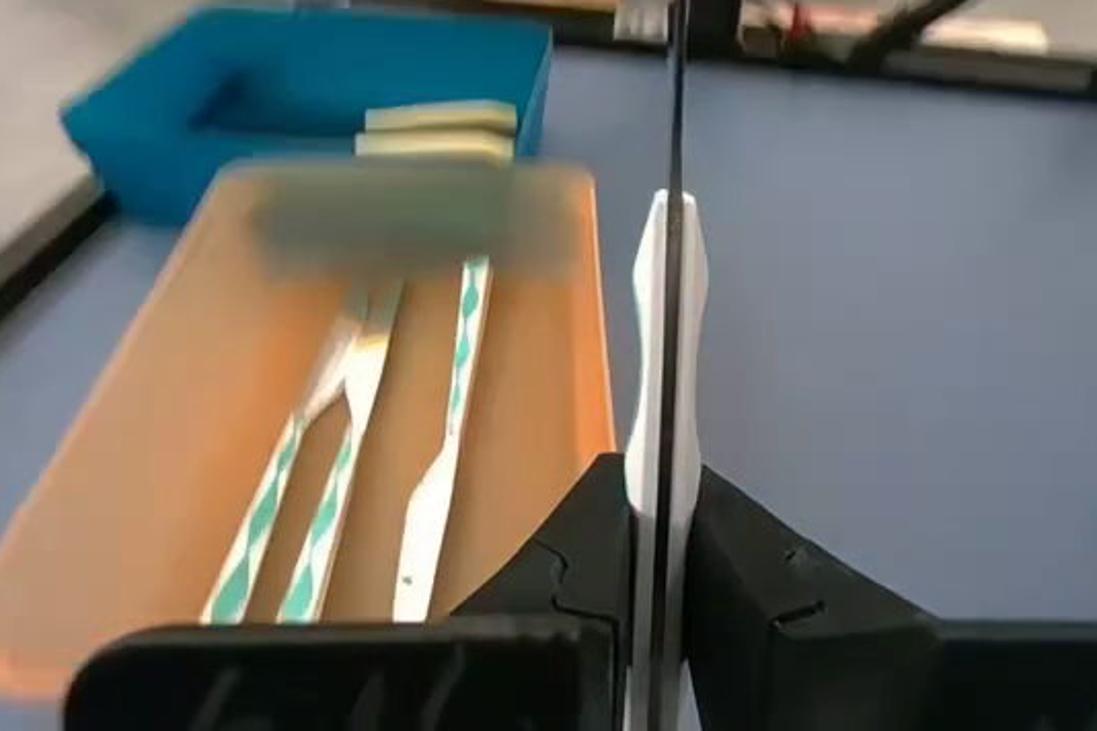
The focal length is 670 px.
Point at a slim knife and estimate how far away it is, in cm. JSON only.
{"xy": [670, 341], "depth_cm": 8.5}
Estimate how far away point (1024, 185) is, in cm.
48.7
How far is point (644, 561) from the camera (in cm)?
8.0
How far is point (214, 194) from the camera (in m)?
0.31
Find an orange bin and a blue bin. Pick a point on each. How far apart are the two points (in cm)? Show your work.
Orange bin: at (153, 485), depth ≈ 26.2 cm
Blue bin: at (194, 116), depth ≈ 45.8 cm
Offset across the image ≈ 24.3 cm
Depth offset = 45.8 − 26.2 = 19.6 cm
Distance = √(offset across the image² + depth offset²) = √(24.3² + 19.6²) = 31.2 cm
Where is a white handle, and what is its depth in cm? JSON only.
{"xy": [685, 428], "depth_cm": 8.4}
